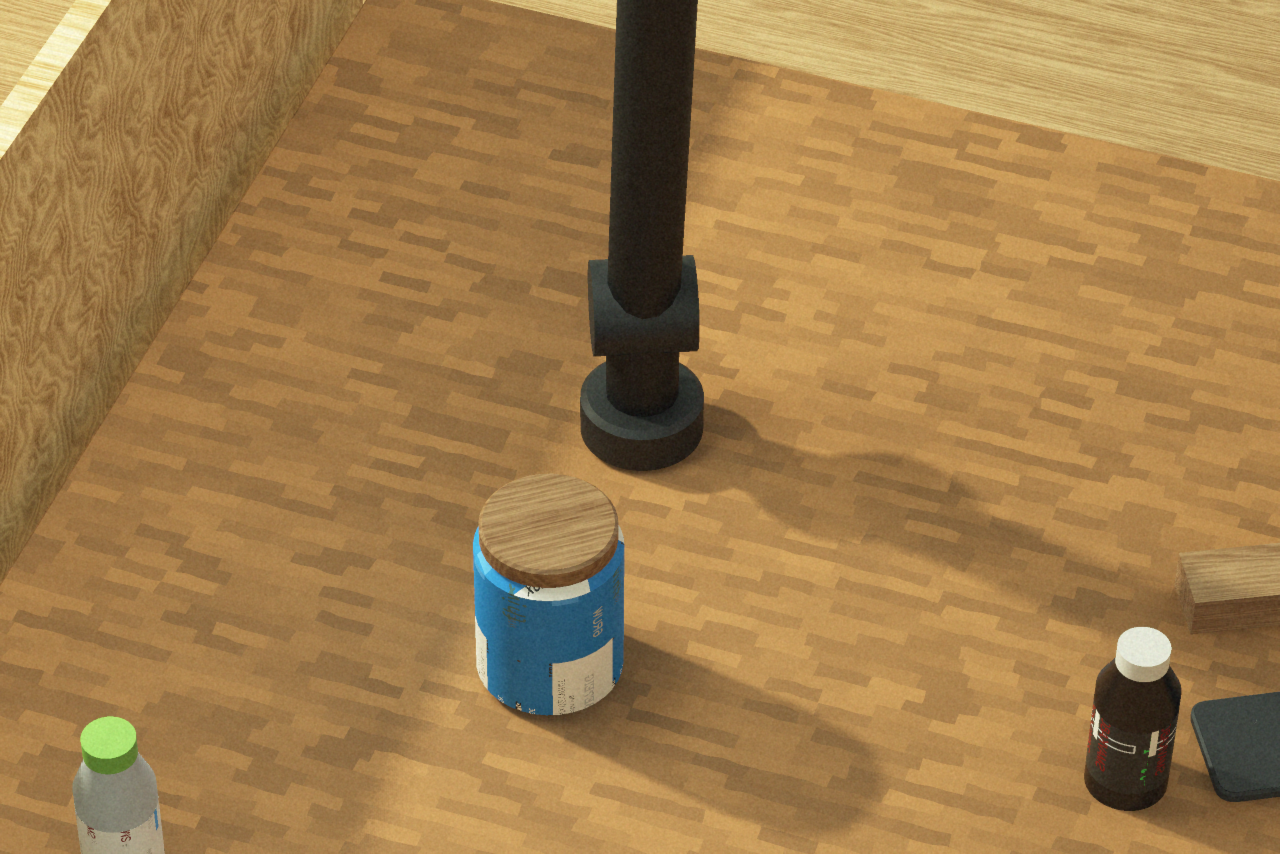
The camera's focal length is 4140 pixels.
(1) I'm checking: the jar seen at (549, 594) further than 1 m from the camera?
(A) No
(B) Yes
Solution: (B) Yes
(2) So how far away from us is the bottle seen at (115, 793) in this picture?
(A) 2.2 m
(B) 1.0 m
(C) 1.5 m
(D) 3.3 m
Solution: (A) 2.2 m
(3) Camera distance of the spot at (114, 805)?
(A) 2.2 m
(B) 0.5 m
(C) 1.1 m
(D) 0.3 m
Solution: (A) 2.2 m
(4) how far away is the spot at (997, 496) from the camera in this shot
(A) 2.5 m
(B) 1.2 m
Solution: (A) 2.5 m
(5) Estimate the distance that separates the jar seen at (549, 594) and the bottle seen at (115, 793). Roughly is fine.
Solution: 0.3 m
(6) What's the straight distance from the spot at (1132, 711) over to the spot at (114, 805)?
(A) 0.8 m
(B) 0.6 m
(C) 0.3 m
(D) 0.4 m
Solution: (B) 0.6 m
(7) Need depth of the spot at (1132, 711) from the camera.
(A) 2.3 m
(B) 1.4 m
(C) 0.9 m
(D) 3.8 m
Solution: (A) 2.3 m
